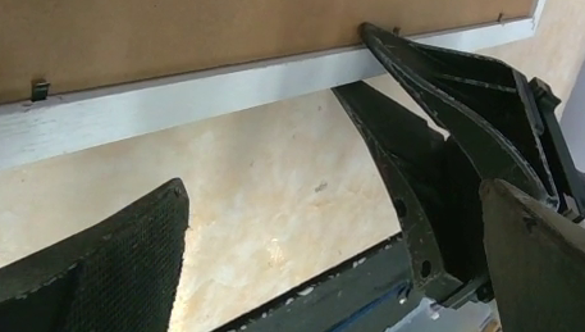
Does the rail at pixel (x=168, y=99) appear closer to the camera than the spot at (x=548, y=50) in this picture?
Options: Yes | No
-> Yes
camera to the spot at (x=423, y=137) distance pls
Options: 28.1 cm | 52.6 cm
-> 28.1 cm
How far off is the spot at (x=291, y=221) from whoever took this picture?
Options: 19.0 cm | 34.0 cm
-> 34.0 cm
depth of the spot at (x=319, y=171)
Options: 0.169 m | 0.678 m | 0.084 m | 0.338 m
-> 0.338 m
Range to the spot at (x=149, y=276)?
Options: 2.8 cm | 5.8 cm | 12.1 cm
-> 12.1 cm
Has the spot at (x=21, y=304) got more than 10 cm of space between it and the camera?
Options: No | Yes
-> No
